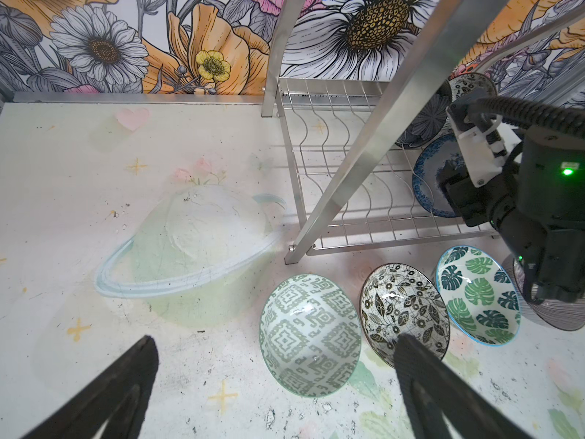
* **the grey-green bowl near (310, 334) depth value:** 33 centimetres
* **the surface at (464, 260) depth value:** 39 centimetres
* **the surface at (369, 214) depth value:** 43 centimetres
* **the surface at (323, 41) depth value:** 43 centimetres
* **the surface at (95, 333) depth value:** 28 centimetres
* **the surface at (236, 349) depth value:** 31 centimetres
